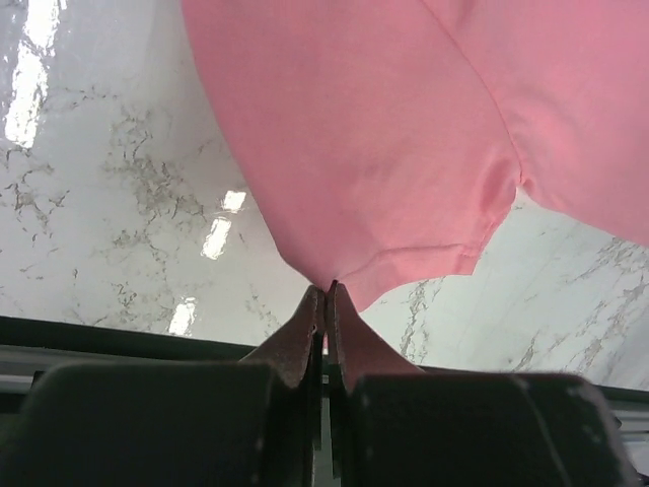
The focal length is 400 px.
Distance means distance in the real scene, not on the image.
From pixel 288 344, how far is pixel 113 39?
0.382 feet

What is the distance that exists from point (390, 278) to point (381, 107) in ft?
0.327

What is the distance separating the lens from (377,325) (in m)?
0.254

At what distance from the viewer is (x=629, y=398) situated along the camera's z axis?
1.690ft

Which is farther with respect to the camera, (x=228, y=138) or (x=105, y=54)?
(x=228, y=138)

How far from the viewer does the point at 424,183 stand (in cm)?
20.5

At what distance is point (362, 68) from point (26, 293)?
16.7 centimetres

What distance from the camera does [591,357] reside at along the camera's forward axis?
1.329ft

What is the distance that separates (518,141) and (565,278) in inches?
5.82

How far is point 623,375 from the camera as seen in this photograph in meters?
0.464

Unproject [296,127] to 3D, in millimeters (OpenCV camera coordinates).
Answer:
(-14, -50, 169)

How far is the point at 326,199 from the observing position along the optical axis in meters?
0.192

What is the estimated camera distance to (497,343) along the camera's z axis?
320 mm

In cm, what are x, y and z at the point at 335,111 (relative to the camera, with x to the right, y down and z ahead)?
(0.2, -5.8, 17.0)

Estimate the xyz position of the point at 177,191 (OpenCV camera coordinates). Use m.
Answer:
(-0.063, -0.022, 0.163)

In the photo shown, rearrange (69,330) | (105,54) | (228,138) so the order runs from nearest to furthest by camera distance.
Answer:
(105,54), (228,138), (69,330)

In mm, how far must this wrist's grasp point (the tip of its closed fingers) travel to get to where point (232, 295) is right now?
71

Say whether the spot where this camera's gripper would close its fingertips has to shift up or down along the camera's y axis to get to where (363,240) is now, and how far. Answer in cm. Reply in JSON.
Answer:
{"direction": "up", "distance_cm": 2.1}

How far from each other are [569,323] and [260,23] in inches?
13.60

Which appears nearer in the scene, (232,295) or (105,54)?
(105,54)

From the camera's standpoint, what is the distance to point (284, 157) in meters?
0.174

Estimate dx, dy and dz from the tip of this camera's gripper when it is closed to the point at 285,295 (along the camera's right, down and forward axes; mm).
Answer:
(-22, 8, 65)

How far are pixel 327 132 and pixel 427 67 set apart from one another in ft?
0.171

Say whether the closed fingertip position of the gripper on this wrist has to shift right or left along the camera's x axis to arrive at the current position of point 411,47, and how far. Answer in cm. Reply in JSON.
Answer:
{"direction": "right", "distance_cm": 3.6}

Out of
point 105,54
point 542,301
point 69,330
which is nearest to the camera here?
point 105,54

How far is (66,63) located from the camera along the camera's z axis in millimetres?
128

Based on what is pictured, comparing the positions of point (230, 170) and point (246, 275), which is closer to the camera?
point (230, 170)
